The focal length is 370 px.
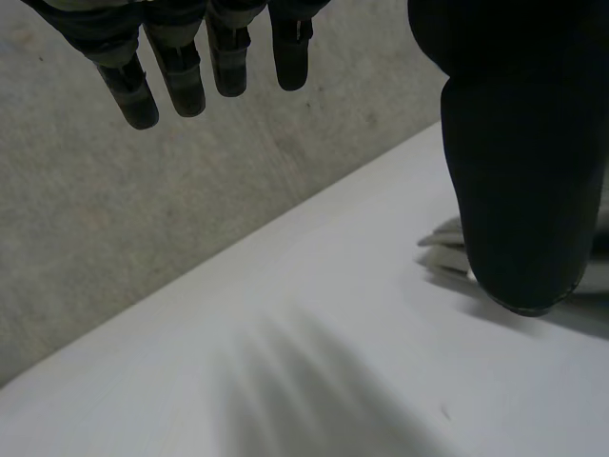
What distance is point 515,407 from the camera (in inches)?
7.67

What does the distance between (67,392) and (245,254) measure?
0.946ft

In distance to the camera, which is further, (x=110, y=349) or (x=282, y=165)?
(x=282, y=165)

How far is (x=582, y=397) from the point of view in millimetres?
183

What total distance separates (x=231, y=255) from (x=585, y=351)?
19.56 inches

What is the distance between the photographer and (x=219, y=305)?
47.7 centimetres

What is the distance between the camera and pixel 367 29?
0.71 metres

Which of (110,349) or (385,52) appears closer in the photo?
(110,349)

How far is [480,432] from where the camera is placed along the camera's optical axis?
194 millimetres

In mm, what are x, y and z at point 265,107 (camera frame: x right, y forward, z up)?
(-71, 652, 218)

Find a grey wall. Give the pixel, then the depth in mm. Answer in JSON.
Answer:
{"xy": [144, 210], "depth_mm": 597}

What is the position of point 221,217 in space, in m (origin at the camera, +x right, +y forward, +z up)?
(-0.146, 0.648, 0.025)

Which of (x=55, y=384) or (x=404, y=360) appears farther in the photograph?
(x=55, y=384)

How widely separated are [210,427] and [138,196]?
41.4 cm

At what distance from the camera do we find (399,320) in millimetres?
303

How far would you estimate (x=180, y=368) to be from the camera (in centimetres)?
38.3

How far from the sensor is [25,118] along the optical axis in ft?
1.71

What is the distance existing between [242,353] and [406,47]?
2.226 feet
